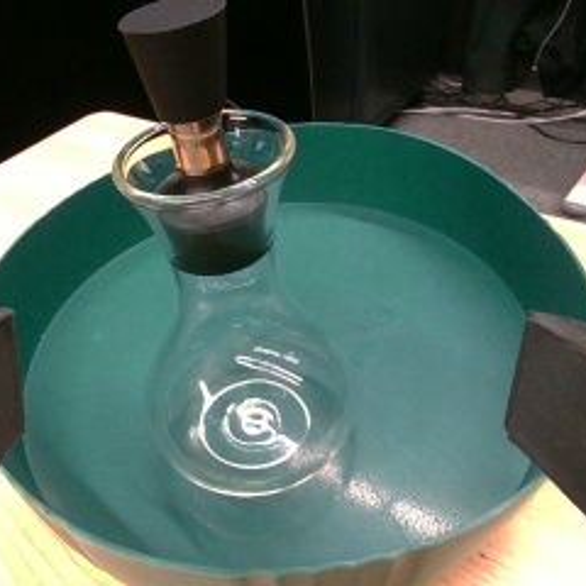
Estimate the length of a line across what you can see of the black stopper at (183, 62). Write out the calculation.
Physical size ≈ 2.3 cm
Opposite edges: (135, 62), (225, 62)
Size in the image = 225 − 135 = 90 px
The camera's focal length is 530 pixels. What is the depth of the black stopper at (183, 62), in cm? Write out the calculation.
Distance from the camera = focal length × physical size ÷ size in the image = 530 × 2.3 ÷ 90 = 13.5 cm
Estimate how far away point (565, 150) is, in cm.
155.0
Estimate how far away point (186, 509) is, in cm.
23.0
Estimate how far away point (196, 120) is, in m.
0.14
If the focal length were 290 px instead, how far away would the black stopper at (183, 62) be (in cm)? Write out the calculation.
Distance from the camera = focal length × physical size ÷ size in the image = 290 × 2.3 ÷ 90 = 7.4 cm
